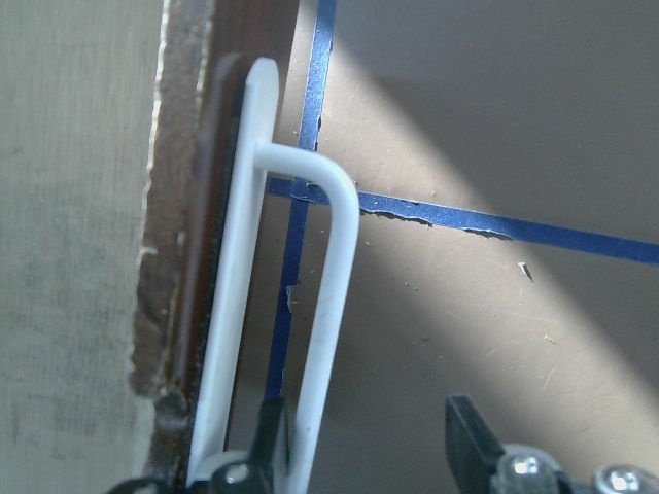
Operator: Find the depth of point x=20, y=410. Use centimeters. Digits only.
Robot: 18.2
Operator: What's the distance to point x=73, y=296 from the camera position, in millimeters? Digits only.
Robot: 173
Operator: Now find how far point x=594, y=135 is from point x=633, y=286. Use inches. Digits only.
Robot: 2.9
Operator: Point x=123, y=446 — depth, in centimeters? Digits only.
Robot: 18.3
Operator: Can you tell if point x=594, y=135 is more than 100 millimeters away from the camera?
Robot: Yes
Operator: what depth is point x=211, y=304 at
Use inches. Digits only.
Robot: 4.7
